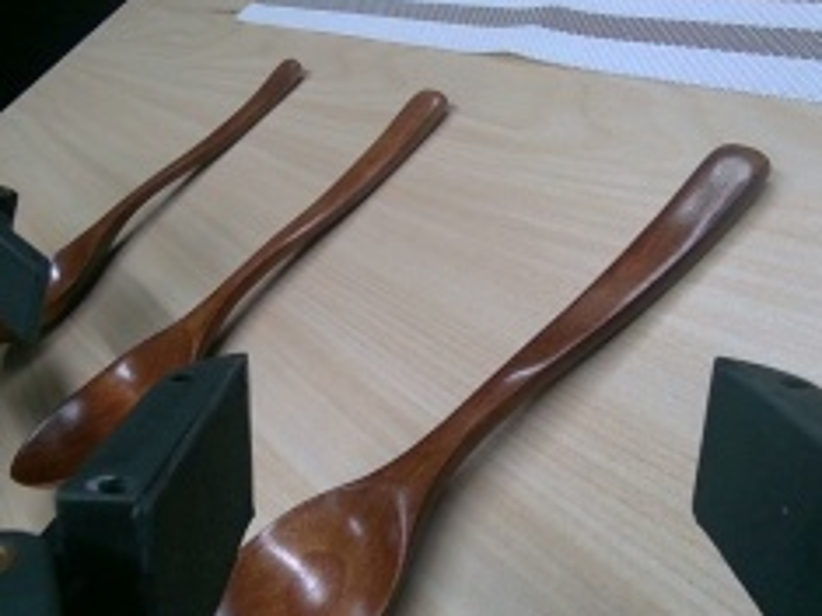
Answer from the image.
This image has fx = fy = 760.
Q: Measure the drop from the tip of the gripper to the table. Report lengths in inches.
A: 2.1 inches.
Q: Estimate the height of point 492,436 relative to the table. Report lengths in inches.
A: 0.0 inches.
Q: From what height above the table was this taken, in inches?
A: 5.4 inches.
